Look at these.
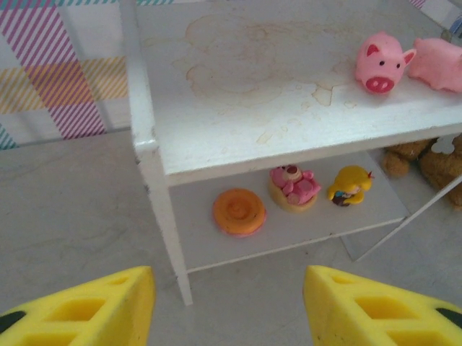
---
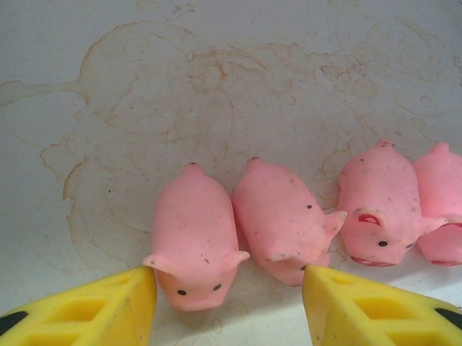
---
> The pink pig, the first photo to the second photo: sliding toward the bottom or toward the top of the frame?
toward the bottom
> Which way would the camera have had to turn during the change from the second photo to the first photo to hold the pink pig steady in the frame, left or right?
right
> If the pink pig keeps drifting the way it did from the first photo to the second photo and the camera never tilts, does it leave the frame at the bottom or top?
bottom
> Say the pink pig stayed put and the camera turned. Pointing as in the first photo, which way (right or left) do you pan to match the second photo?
right
